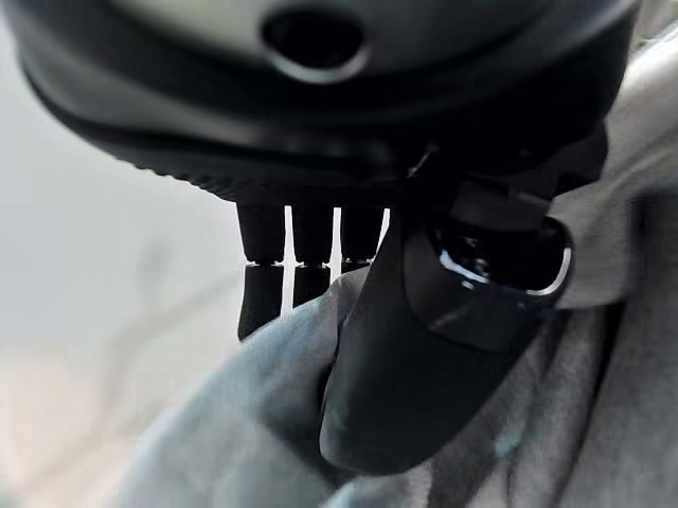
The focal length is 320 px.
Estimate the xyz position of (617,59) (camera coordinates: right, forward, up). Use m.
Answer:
(0.040, 0.049, 0.032)

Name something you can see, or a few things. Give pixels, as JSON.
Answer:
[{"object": "cloth", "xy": [244, 424]}]

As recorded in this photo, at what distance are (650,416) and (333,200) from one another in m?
0.119

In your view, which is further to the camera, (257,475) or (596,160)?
(257,475)

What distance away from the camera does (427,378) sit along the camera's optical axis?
0.226 feet

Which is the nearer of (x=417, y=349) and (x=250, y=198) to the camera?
(x=417, y=349)

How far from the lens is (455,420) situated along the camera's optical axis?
76mm

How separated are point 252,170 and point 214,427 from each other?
0.078 meters

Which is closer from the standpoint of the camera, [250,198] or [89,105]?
[89,105]

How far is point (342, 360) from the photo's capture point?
0.270 ft

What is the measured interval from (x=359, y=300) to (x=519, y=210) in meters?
0.039

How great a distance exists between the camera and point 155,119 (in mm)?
52

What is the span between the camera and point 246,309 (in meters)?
0.141

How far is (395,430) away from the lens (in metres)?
0.082

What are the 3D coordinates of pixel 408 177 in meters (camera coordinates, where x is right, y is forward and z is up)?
(0.011, 0.063, 0.017)

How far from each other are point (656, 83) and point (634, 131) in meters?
0.020

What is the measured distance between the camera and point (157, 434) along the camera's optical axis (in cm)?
10.2

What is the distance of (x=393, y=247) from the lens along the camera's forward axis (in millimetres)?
66
